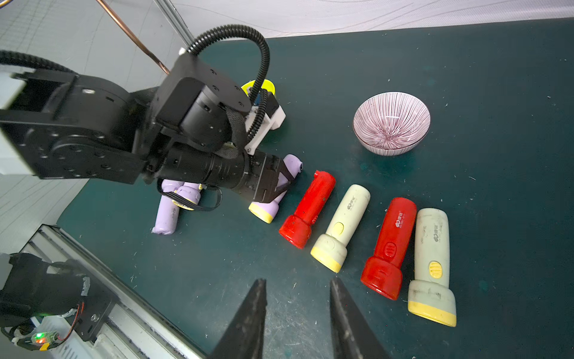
Operator: is the striped ceramic bowl near (x=391, y=121) more right than the gripper fingers
Robot: Yes.
Operator: What's the forward offset of the striped ceramic bowl near (x=391, y=121) from the fingertips along the tool axis in centimeters? A rough figure will do.
Robot: About 31 cm.
Operator: how far the red flashlight near (x=296, y=228) from gripper fingers
In centimeters, please. A rough figure will do.
Robot: About 21 cm.
